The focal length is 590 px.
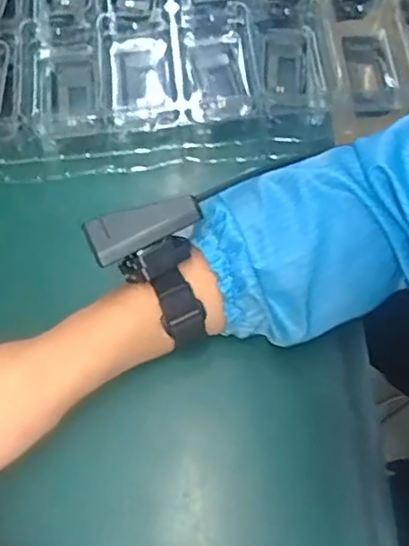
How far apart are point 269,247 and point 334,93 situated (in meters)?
0.16

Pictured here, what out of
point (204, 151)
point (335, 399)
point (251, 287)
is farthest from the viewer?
point (204, 151)

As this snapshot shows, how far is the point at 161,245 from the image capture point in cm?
35.9

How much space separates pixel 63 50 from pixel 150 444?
322 millimetres

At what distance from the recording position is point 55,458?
0.38 meters

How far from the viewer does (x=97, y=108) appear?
1.601 ft

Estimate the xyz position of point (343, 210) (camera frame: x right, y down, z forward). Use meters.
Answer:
(0.087, -0.039, 0.370)

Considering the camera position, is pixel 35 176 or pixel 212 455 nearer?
pixel 212 455

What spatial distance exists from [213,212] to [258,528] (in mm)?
203

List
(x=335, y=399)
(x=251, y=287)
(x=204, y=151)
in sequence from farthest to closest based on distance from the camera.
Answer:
(x=204, y=151) > (x=335, y=399) > (x=251, y=287)

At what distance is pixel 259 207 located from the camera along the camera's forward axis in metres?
0.38

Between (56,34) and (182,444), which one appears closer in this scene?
(182,444)

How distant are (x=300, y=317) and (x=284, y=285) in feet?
0.08

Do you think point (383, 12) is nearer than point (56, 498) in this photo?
No

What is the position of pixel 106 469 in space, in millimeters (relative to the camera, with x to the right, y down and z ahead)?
(-63, 127, 385)

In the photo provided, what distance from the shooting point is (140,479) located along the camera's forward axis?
0.39 meters

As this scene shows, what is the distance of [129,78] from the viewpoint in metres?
0.49

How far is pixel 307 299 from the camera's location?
379 mm

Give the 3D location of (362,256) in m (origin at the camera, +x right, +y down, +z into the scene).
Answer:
(0.102, -0.010, 0.380)

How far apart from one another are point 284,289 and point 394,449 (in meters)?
0.83

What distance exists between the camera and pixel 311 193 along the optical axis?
37.5 centimetres

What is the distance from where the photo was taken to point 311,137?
1.534ft

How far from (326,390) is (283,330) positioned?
0.06 meters
